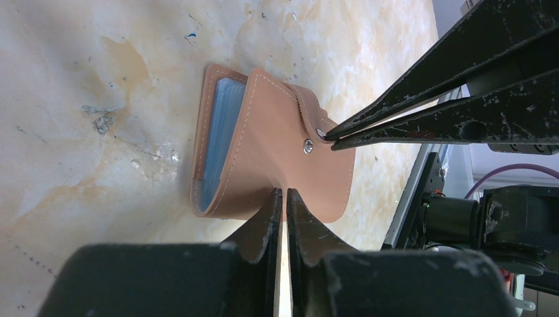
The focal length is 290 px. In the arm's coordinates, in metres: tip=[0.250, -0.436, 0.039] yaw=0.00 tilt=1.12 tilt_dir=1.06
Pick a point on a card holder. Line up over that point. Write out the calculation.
Card holder: pixel (280, 156)
Spot straight below the gripper: (251, 192)
Error right in the image ≈ 0.000 m
Error up in the image ≈ 0.020 m
Image right, in the arm's axes = (cos(yaw), sin(yaw)) = (cos(0.00), sin(0.00)) = (1.000, 0.000)
Image up, in the arm's axes = (-sin(yaw), cos(yaw)) = (0.000, 1.000)
Move = error right * image right + error up * image up = 0.000 * (1.000, 0.000) + 0.020 * (0.000, 1.000) = (0.000, 0.020) m
New position = tip + move = (0.250, -0.436) + (0.000, 0.020) = (0.250, -0.416) m
Distance to move = sqrt(0.000^2 + 0.020^2) = 0.02000 m
Lined up to begin with (within 0.02 m)? 0.02000 >= 0.02, so no
